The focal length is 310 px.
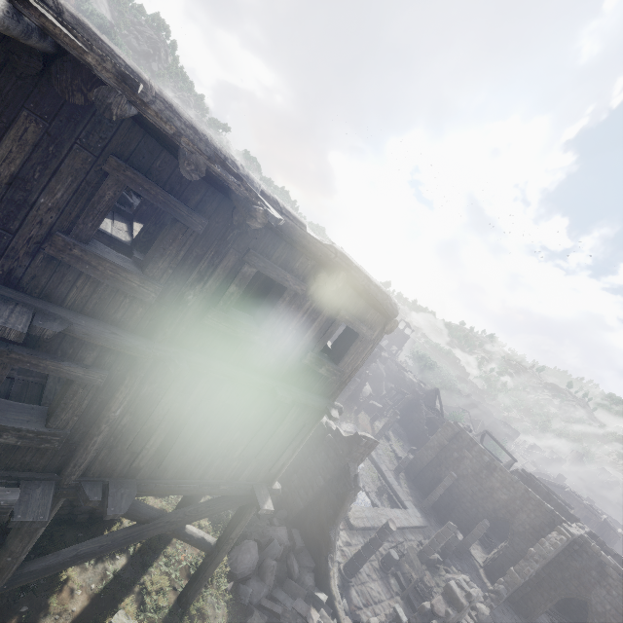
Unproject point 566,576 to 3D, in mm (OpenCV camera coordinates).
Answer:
(16931, 17643, 20719)

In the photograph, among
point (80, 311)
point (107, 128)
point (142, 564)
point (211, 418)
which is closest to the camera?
point (107, 128)

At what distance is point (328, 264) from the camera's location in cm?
579

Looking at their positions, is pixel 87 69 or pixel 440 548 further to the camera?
pixel 440 548

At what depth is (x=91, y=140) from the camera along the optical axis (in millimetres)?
3523

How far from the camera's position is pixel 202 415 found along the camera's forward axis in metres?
5.93

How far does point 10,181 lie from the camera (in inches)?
132

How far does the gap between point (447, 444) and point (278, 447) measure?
2628 cm

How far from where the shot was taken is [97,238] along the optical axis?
760 centimetres

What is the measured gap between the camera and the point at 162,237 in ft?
14.7

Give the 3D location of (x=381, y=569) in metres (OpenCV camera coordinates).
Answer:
(3.59, 13.31, 16.05)

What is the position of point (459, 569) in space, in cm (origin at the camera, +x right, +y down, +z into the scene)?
(968, 1685, 2031)

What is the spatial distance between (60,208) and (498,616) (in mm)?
29714

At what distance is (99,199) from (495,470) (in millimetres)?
31720

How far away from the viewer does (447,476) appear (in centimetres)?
2520

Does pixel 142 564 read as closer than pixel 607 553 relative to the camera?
Yes

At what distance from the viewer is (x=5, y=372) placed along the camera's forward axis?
404cm

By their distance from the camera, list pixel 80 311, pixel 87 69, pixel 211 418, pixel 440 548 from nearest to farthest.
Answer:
pixel 87 69, pixel 80 311, pixel 211 418, pixel 440 548

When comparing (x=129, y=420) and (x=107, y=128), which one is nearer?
(x=107, y=128)

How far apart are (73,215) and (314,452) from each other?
529 inches

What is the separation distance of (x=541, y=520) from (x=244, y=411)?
2761 cm

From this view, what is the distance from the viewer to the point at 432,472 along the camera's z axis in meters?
28.7

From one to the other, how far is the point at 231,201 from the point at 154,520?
6945 millimetres
